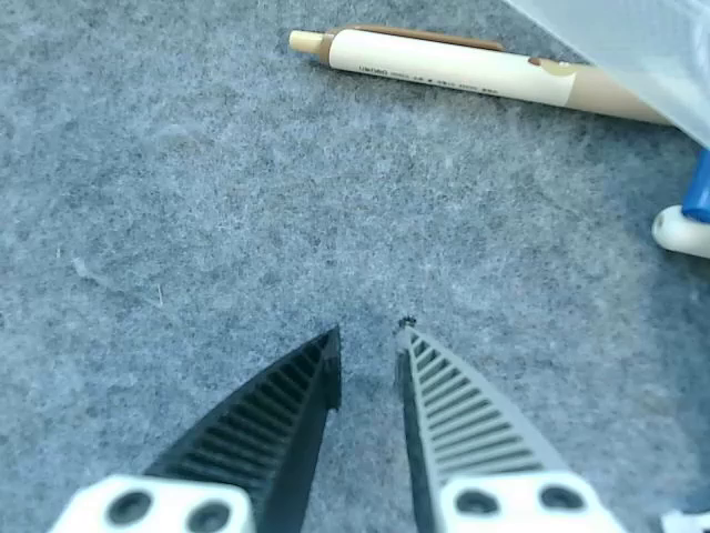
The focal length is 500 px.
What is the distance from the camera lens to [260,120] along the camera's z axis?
0.15 metres

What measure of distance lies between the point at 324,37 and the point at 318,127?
0.02 metres

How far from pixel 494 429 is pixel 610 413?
0.05m

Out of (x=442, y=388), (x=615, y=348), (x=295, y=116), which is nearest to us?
(x=442, y=388)

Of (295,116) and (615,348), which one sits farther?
(295,116)

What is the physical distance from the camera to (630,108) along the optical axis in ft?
0.42

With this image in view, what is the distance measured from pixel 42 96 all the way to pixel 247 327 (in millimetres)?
103

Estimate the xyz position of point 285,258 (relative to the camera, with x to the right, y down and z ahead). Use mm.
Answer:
(-20, -2, 146)

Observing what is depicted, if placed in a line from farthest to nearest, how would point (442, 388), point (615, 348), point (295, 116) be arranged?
point (295, 116)
point (615, 348)
point (442, 388)

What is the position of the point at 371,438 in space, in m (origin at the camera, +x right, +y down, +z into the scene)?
(0.004, 0.047, 0.137)

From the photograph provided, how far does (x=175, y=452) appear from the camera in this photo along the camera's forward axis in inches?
3.36

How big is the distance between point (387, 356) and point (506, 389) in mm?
32

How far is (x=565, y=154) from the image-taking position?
0.14m

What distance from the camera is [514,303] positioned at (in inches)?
5.28

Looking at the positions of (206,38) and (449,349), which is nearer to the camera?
(449,349)

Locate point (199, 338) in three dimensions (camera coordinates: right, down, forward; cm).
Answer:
(-4.6, 2.2, 14.8)

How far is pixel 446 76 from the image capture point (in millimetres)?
135

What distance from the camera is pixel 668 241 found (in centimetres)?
12.3

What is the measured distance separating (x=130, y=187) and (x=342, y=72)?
0.07 m

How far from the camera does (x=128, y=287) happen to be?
153 mm

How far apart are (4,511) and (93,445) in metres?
0.04

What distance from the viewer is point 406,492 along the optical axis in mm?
134

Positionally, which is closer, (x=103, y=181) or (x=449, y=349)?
(x=449, y=349)
